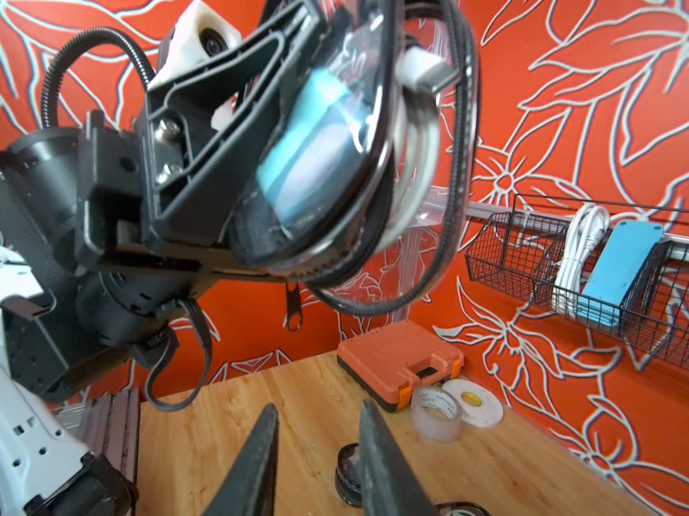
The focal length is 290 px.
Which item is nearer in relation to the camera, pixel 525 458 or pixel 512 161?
pixel 525 458

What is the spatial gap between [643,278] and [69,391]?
66.1cm

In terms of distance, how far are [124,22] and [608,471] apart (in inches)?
43.50

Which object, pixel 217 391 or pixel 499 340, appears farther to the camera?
pixel 499 340

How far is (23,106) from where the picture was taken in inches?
15.13

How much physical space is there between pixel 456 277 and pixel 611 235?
0.367 m

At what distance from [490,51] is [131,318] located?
83.4 cm

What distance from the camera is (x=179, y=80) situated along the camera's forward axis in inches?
4.32

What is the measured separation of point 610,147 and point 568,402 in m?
0.460

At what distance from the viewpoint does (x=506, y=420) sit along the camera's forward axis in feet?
2.162

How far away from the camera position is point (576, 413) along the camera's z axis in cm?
62.6

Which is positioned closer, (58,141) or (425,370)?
(58,141)

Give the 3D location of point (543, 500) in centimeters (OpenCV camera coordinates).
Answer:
(31.6, 36.3, 50.7)

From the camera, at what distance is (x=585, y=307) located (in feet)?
1.516

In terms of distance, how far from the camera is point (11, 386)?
0.880 ft

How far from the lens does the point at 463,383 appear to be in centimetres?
73.4

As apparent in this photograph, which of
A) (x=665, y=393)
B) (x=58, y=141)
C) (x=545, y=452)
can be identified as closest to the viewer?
(x=58, y=141)

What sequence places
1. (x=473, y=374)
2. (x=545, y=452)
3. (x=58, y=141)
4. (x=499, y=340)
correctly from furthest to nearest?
(x=473, y=374) → (x=499, y=340) → (x=545, y=452) → (x=58, y=141)

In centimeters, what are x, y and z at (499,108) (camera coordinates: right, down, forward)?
(34.3, -31.4, 68.1)

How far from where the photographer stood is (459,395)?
2.288ft

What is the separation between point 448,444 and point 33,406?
624 millimetres

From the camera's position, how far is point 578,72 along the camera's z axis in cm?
56.1

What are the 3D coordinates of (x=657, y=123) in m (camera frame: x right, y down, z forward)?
(0.482, -0.195, 0.492)
